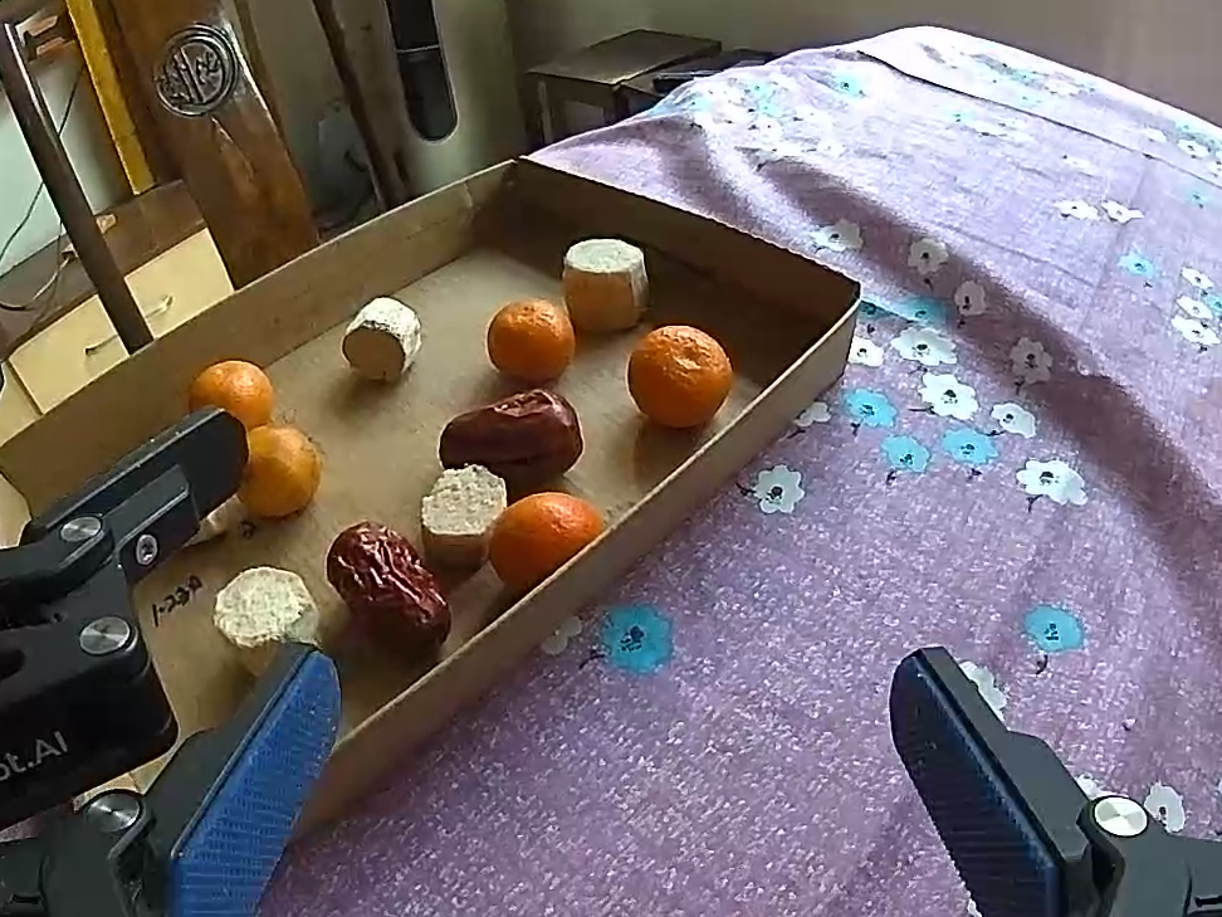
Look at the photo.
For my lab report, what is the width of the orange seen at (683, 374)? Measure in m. Approximately 0.036 metres
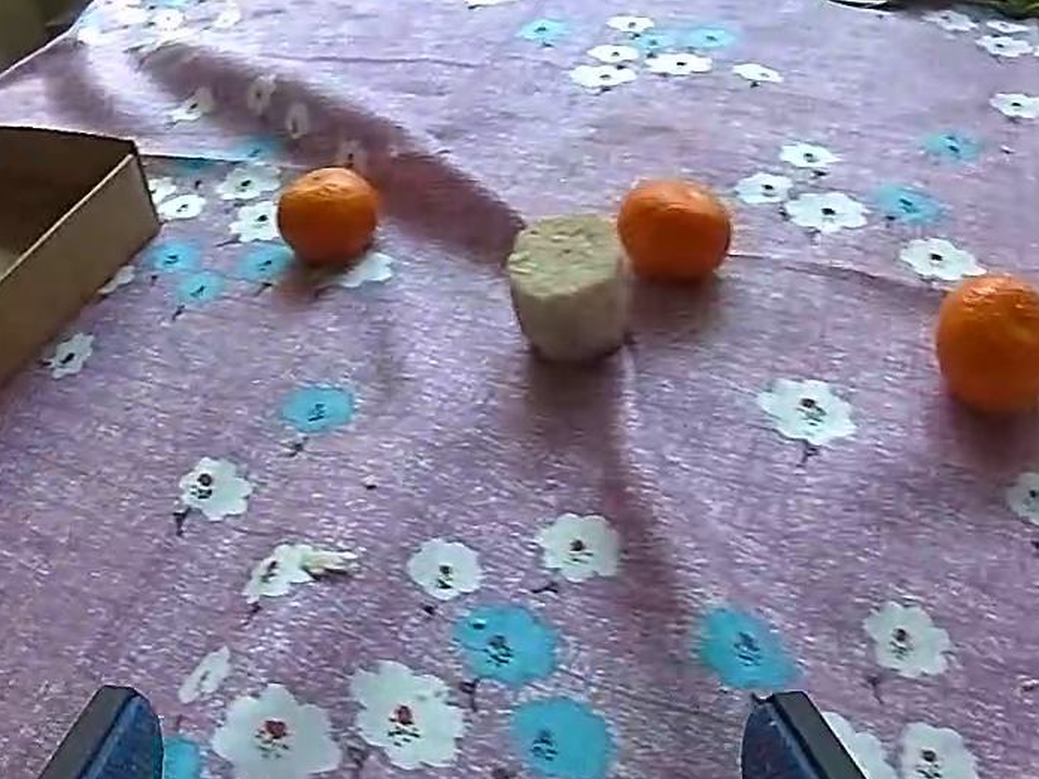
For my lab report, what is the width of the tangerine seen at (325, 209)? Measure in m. Approximately 0.034 metres
